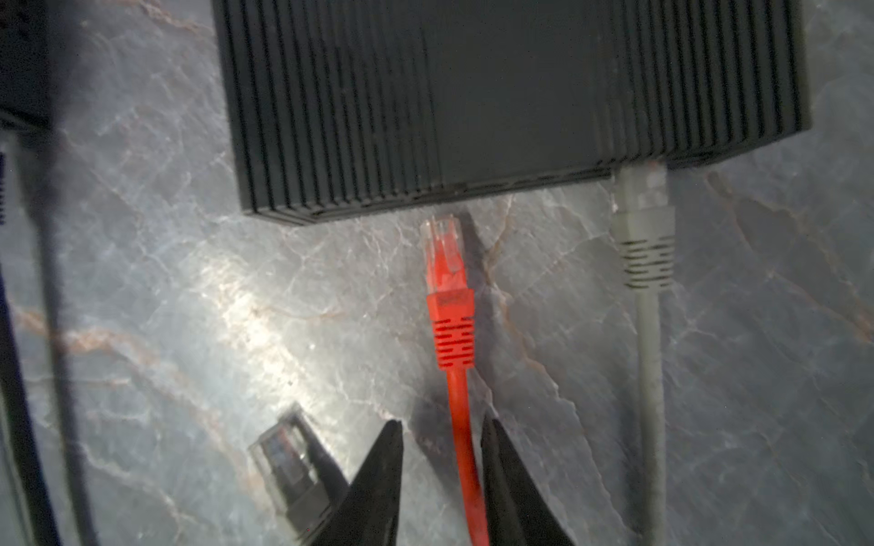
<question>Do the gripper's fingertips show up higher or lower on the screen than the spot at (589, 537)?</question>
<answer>The gripper's fingertips are higher in the photo.</answer>
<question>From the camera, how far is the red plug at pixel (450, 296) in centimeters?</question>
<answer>I'd say 9.1 cm.</answer>
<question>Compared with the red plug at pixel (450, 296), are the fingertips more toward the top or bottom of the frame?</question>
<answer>The fingertips are closer to the bottom edge than the red plug at pixel (450, 296).</answer>
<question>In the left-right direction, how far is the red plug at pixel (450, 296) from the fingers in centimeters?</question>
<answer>Best guess: 0.4 cm right.</answer>
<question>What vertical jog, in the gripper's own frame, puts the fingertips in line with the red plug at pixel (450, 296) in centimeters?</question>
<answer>About 3.8 cm up.</answer>
